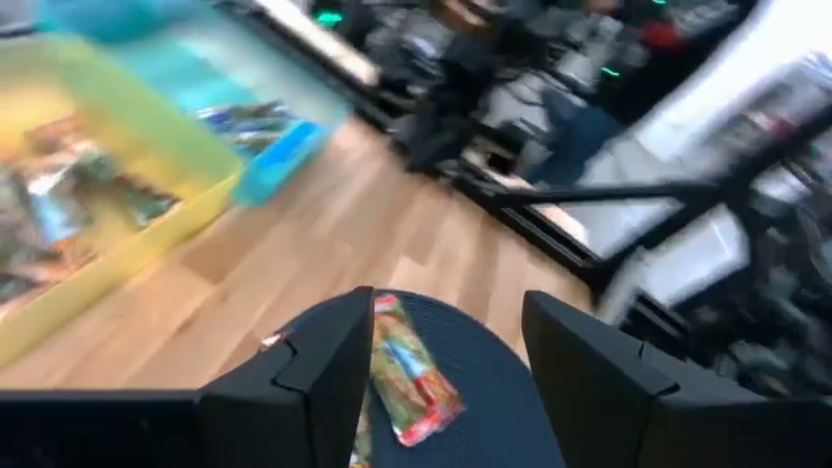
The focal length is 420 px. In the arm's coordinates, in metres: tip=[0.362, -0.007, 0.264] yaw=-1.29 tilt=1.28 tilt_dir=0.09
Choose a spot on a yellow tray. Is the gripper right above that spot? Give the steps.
Yellow tray: pixel (61, 79)
Where the gripper would land: below the picture
Error right in the picture ≈ -0.254 m
Error up in the picture ≈ 0.302 m
Picture right, in the arm's axes = (cos(yaw), sin(yaw)) = (cos(-1.29), sin(-1.29)) = (0.277, -0.961)
Picture up, in the arm's axes = (-sin(yaw), cos(yaw)) = (0.961, 0.277)
Move = error right × picture right + error up × picture up = -0.254 × (0.277, -0.961) + 0.302 × (0.961, 0.277) = (0.220, 0.328) m
New position = tip + move = (0.362, -0.007) + (0.220, 0.328) = (0.582, 0.321) m
Distance to move = √(0.220² + 0.328²) = 0.395 m
Lined up (within 0.02 m)? 0.395 ≥ 0.02, so no
